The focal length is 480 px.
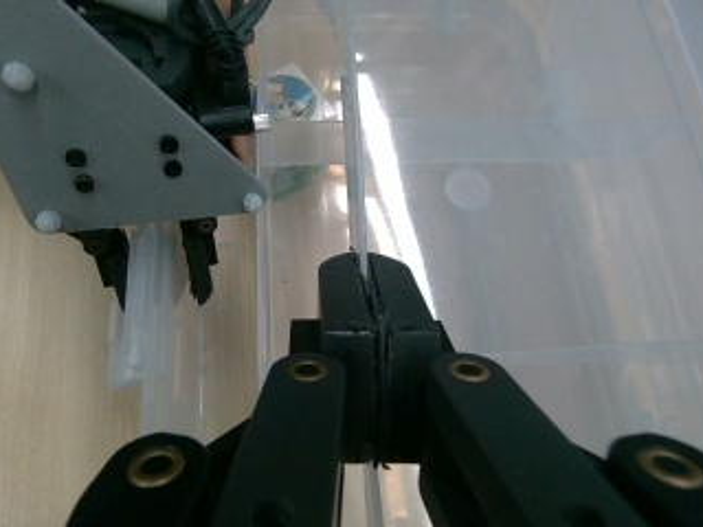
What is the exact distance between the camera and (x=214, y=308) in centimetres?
28.3

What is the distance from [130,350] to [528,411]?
0.591 feet

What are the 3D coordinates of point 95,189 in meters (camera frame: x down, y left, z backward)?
(-0.020, 0.069, -0.124)

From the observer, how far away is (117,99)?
0.110m

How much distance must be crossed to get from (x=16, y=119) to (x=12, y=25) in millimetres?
22

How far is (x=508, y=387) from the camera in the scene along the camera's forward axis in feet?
0.234

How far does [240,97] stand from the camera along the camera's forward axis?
152 mm

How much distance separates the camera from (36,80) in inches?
3.99

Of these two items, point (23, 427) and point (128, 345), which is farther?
point (23, 427)

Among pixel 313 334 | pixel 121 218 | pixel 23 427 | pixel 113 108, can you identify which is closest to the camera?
pixel 313 334

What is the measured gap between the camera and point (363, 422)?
0.082 m

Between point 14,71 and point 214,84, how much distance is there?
6.2cm

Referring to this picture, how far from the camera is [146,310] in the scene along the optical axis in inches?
7.98

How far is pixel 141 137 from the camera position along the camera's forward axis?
4.63 inches

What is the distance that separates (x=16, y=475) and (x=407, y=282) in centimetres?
25.8

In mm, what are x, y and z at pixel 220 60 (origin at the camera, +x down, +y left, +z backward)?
(-61, 39, -141)

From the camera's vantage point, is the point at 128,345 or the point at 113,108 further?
the point at 128,345

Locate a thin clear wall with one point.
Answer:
(354, 165)
